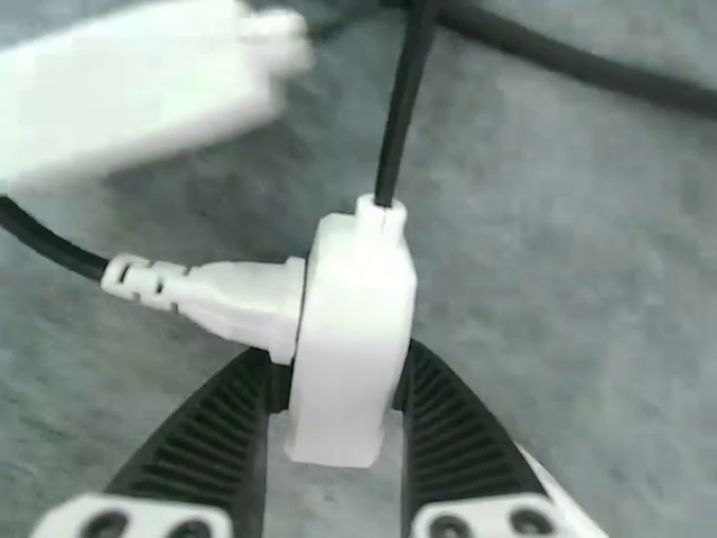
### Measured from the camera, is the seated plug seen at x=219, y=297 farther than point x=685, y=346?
No.

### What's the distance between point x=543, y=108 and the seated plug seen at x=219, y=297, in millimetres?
The distance is about 75 millimetres.

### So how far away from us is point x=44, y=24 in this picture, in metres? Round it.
Somewhere near 0.10 metres.

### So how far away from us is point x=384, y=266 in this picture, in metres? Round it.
Close to 0.09 metres.

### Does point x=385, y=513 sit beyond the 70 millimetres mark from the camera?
Yes.

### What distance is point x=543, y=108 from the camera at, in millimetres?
104 millimetres.

